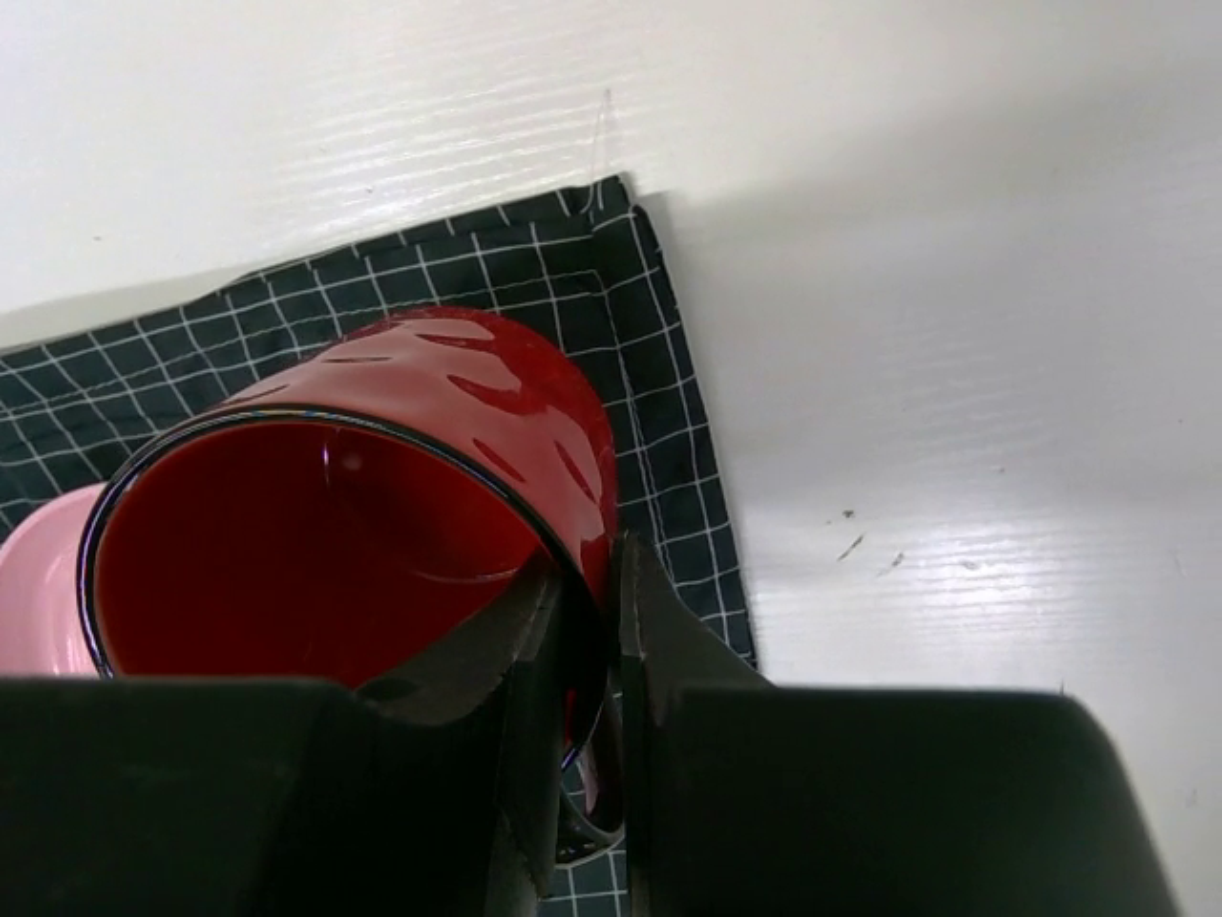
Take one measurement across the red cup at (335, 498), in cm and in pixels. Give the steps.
Real size ≈ 8.2 cm
Endpoints: (122, 466), (609, 541)
Size in pixels = √((609 − 122)² + (541 − 466)²) = 493 px
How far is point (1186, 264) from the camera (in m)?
0.19
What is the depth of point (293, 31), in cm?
20.9
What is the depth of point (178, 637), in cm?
13.8
